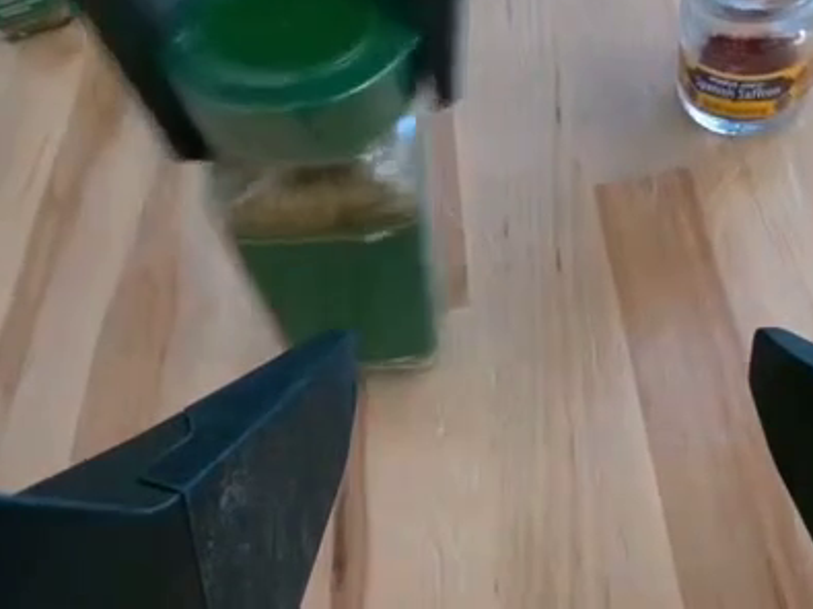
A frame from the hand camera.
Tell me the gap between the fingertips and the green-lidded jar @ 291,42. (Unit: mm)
69
